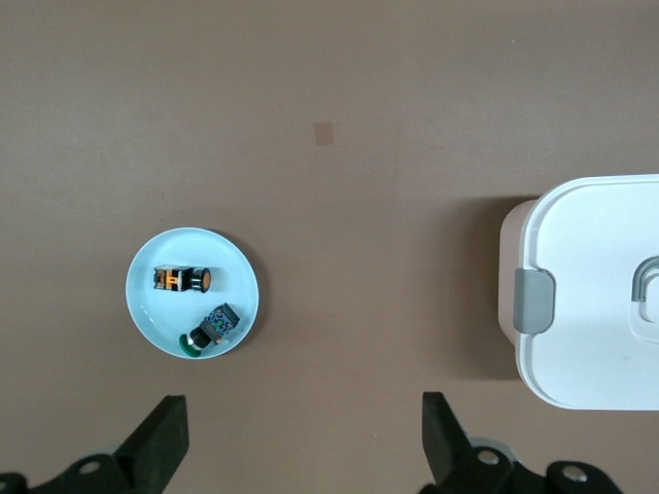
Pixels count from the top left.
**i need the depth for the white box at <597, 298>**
The range from the camera to the white box at <597, 298> is 38.5 cm.

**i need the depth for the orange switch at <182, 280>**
The range from the camera to the orange switch at <182, 280> is 52.1 cm.

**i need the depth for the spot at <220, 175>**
The range from the camera to the spot at <220, 175> is 54.1 cm.

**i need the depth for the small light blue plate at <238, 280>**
The range from the camera to the small light blue plate at <238, 280> is 55.5 cm.

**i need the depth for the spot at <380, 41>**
The range from the camera to the spot at <380, 41> is 51.0 cm.

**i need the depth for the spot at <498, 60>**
The range from the camera to the spot at <498, 60> is 50.7 cm.

